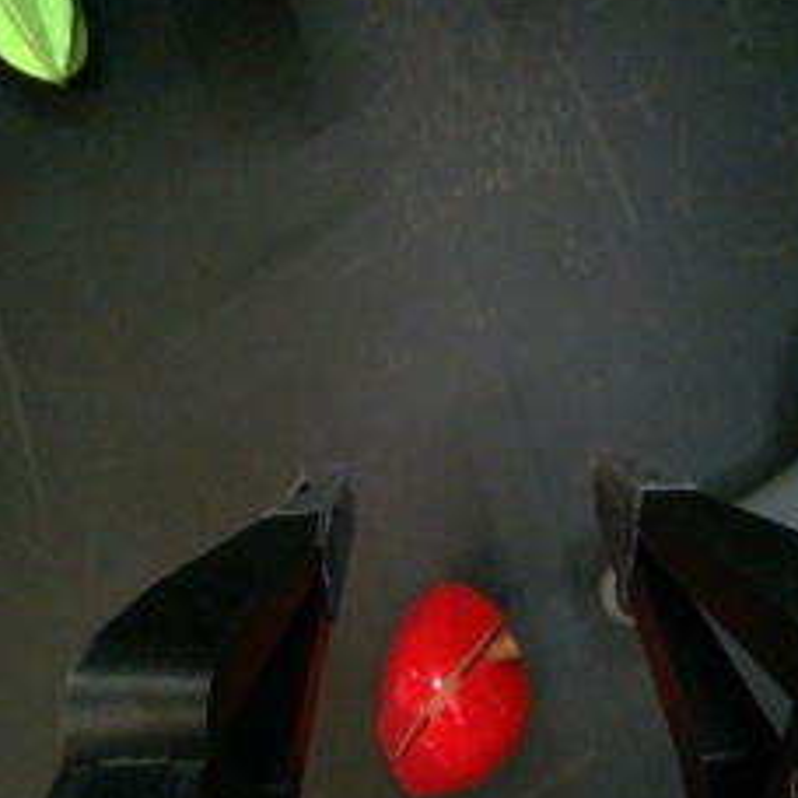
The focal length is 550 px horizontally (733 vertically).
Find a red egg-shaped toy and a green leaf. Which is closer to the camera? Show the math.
Red egg-shaped toy: pixel (456, 687), depth: about 17.9 cm
Green leaf: pixel (40, 29), depth: about 24.0 cm
Compare the depths: 17.9 < 24.0
Closer: red egg-shaped toy
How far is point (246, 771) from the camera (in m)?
0.10
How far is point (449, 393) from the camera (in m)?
0.23
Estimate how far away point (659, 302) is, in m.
0.23
